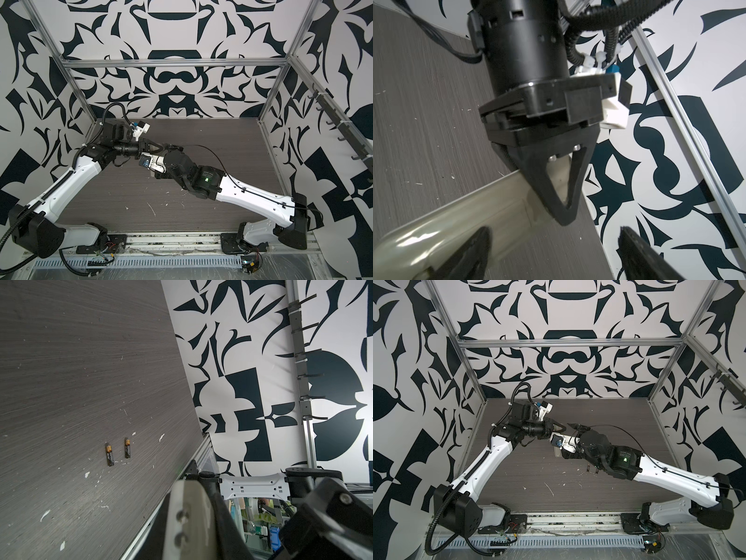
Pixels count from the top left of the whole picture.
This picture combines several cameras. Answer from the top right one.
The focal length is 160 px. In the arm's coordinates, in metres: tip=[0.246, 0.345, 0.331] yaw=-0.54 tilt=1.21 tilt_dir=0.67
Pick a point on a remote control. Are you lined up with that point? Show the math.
Remote control: pixel (450, 226)
Going straight down, the gripper lands at: (523, 239)
Offset right in the image ≈ -0.047 m
Offset up in the image ≈ 0.003 m
Image right, in the arm's axes = (cos(yaw), sin(yaw)) = (cos(-0.54), sin(-0.54)) = (0.858, -0.514)
Image up, in the arm's axes = (-sin(yaw), cos(yaw)) = (0.514, 0.858)
Move = offset right · image right + offset up · image up = -0.047 · (0.858, -0.514) + 0.003 · (0.514, 0.858) = (-0.039, 0.027) m
Goal = tip + move = (0.246, 0.345) + (-0.039, 0.027) = (0.207, 0.372) m
Length of the move = √((-0.039)² + 0.027²) = 0.047 m
Lined up (within 0.02 m)? 0.047 ≥ 0.02, so no
